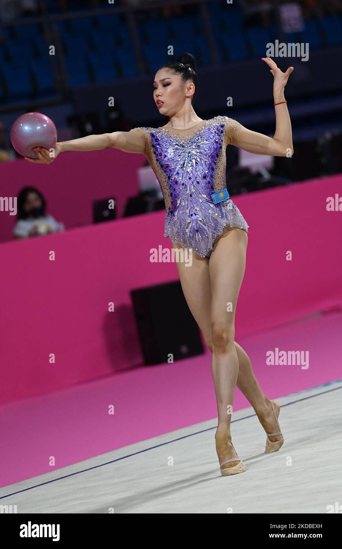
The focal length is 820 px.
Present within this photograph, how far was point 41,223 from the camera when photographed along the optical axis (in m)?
7.92

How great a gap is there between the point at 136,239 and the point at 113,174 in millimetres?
2924

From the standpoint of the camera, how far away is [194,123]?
12.2 feet

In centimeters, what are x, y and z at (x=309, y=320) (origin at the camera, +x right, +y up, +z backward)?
(132, -44, -783)

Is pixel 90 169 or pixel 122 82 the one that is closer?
pixel 90 169

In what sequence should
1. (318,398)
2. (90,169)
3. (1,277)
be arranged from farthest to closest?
1. (90,169)
2. (1,277)
3. (318,398)

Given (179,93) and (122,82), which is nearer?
(179,93)

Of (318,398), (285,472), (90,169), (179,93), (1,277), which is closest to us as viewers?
(285,472)

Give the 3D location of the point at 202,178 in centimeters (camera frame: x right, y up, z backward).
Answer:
(14, 43, -362)

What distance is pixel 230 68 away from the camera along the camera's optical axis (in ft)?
40.4

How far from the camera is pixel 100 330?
22.0 feet

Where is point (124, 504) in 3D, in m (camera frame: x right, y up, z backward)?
(-0.18, -0.89, -3.14)

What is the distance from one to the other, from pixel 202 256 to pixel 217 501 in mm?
1134

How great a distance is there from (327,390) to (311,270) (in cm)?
313

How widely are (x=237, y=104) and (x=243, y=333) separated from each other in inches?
230

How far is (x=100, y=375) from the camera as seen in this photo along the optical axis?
265 inches

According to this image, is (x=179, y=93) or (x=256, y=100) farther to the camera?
(x=256, y=100)

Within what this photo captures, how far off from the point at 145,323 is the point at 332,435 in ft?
10.9

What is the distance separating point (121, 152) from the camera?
9.93m

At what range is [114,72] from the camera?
1189 centimetres

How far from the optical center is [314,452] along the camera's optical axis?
3396mm

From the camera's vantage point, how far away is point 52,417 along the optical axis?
18.4 feet

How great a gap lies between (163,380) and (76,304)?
0.95m
